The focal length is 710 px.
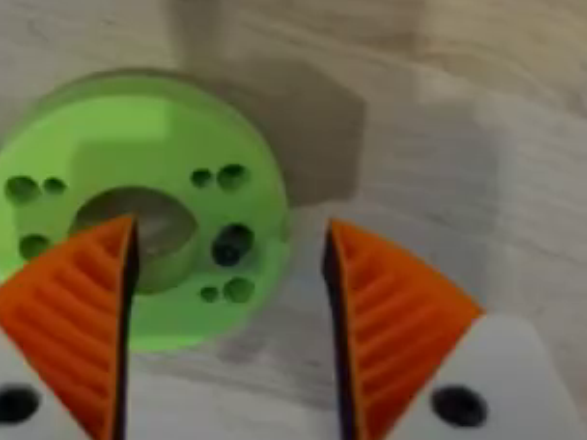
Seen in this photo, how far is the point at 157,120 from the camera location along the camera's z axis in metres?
0.18

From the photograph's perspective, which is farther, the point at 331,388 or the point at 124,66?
the point at 331,388

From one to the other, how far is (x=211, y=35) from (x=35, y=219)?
70 mm

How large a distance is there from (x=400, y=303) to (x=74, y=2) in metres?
0.11

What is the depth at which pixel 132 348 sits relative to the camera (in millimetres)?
220

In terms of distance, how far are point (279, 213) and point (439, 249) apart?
2.58 inches

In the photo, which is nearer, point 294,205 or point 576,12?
point 576,12

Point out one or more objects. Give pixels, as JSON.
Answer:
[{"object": "disc", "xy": [136, 232]}]

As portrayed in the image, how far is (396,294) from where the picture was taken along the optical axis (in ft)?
0.50

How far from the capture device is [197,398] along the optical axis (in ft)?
0.86

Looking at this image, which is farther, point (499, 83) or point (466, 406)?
point (499, 83)

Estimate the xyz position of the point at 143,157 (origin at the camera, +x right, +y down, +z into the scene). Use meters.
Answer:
(-0.040, -0.017, 0.185)

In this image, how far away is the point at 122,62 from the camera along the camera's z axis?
190 millimetres

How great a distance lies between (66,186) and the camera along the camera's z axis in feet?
0.62

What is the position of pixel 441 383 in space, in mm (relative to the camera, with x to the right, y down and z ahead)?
(25, 28, 125)

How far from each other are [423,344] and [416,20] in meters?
0.10

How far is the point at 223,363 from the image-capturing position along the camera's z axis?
0.26 m

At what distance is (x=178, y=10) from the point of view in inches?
7.29
